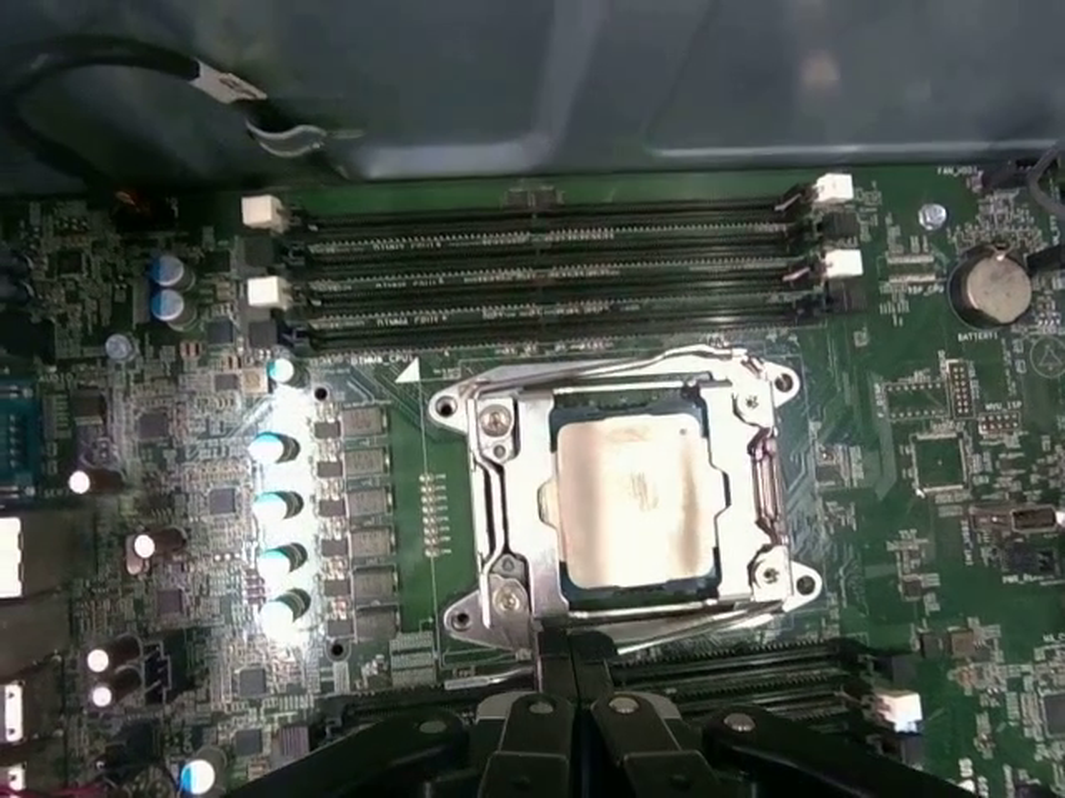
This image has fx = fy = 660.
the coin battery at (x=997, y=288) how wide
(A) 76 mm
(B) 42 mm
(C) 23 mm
C
